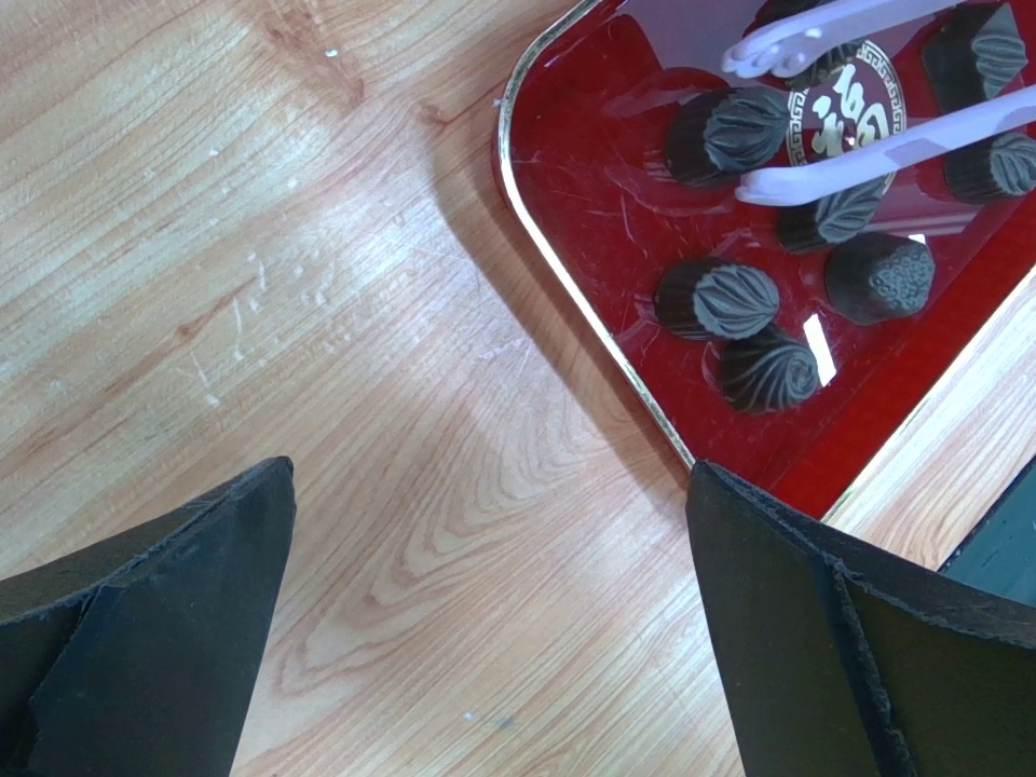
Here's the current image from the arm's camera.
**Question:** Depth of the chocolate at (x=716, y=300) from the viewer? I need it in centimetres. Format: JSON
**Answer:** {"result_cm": 19.3}

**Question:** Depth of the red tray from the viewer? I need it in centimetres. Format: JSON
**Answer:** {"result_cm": 18.5}

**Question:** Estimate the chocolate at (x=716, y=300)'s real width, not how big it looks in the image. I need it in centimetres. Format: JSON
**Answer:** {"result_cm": 2.1}

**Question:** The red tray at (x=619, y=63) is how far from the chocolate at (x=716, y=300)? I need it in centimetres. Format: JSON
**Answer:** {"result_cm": 6.8}

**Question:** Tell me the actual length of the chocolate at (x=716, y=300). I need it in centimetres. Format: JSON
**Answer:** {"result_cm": 3.6}

